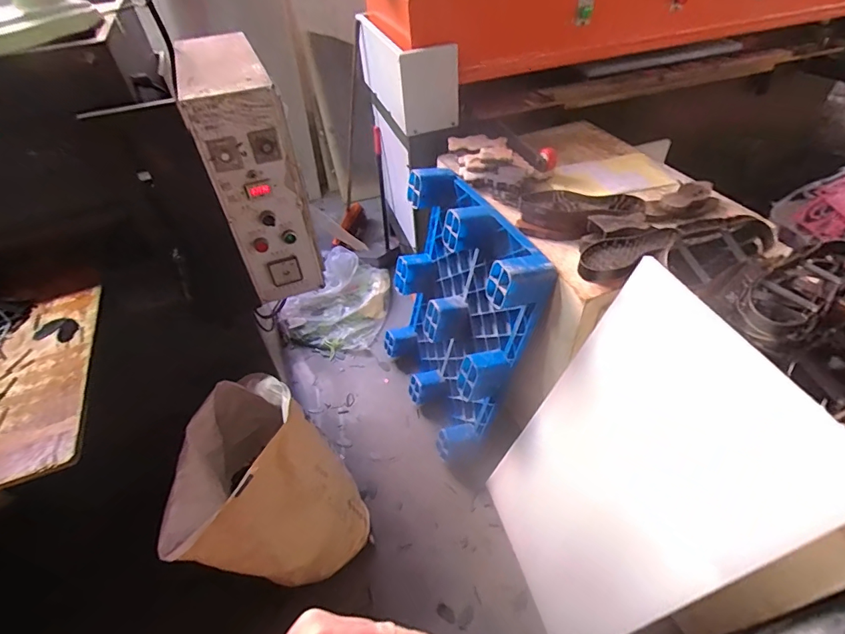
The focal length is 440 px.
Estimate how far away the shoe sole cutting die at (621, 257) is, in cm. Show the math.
Edges: (577, 265), (672, 246)
Actual size ≈ 22.2 cm
Size in the image = √((672 − 577)² + (265 − 246)²) = 97 px
Depth = focal length × actual size ÷ size in the image = 440 × 22.2 ÷ 97 = 100.7 cm
